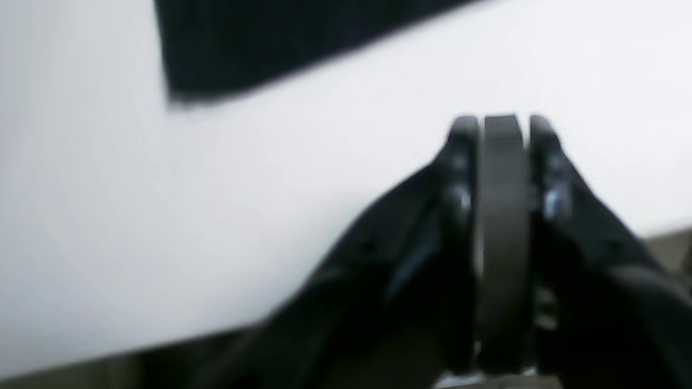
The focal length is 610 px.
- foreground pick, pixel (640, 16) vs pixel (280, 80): Pixel (640, 16).
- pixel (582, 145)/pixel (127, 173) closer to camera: Pixel (582, 145).
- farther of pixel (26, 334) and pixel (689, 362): Pixel (26, 334).
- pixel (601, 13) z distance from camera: 17.0 cm.
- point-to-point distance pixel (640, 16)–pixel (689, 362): 14.0 cm.
